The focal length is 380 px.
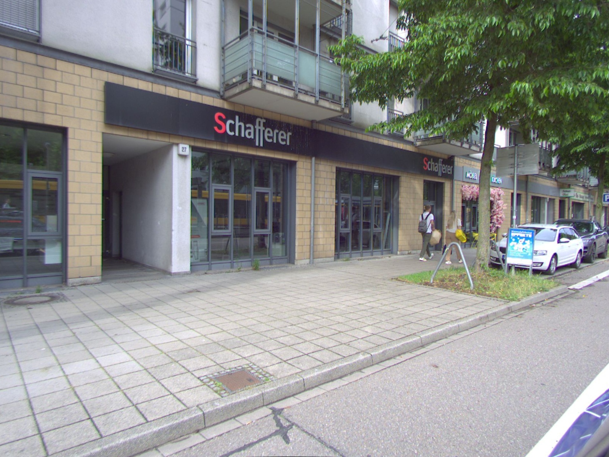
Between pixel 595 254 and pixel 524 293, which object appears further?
pixel 595 254

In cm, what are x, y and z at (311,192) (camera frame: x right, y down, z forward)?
(22, -103, 1134)

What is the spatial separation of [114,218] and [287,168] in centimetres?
603

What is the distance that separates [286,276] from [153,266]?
3458mm

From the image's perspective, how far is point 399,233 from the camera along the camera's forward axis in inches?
581

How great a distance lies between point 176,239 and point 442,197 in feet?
41.0

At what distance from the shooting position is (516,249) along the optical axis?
976 cm

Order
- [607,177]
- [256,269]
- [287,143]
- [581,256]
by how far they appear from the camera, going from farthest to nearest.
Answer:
1. [607,177]
2. [581,256]
3. [287,143]
4. [256,269]

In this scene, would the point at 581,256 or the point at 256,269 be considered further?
the point at 581,256

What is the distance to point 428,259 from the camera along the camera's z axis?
13261 millimetres

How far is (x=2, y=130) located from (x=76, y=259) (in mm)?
3035

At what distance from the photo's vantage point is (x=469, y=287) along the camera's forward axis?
26.7 ft

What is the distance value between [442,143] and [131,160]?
1119 cm

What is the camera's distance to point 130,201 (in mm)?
10877

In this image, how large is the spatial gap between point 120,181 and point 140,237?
2467 mm

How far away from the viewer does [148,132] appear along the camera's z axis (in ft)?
26.6

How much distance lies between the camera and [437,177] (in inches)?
645

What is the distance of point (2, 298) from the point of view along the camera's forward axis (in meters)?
6.03

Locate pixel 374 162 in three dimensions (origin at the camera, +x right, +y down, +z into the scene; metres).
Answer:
(2.42, -2.20, 13.22)

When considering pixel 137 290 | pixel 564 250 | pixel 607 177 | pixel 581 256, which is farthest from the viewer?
pixel 607 177

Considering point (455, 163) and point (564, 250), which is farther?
point (455, 163)

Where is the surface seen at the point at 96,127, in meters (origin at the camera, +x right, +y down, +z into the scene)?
(-4.17, -1.95, 7.42)

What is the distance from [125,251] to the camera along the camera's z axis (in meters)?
11.2
